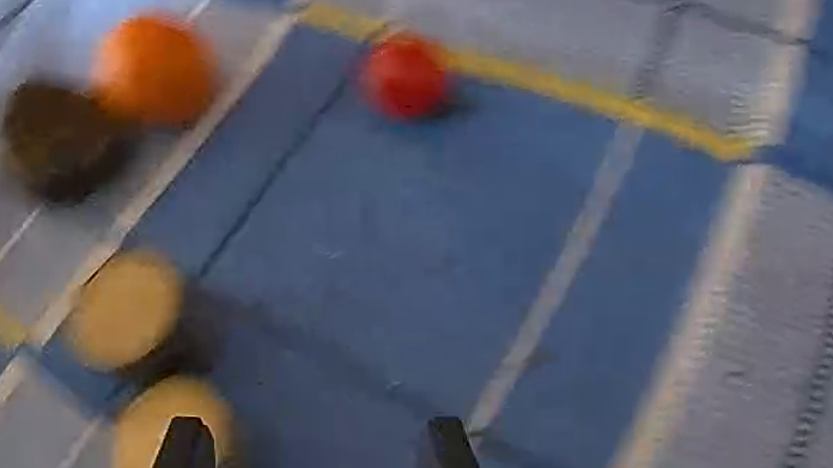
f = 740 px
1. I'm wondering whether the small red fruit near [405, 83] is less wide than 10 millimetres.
nope
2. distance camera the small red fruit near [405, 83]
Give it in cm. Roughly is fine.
22
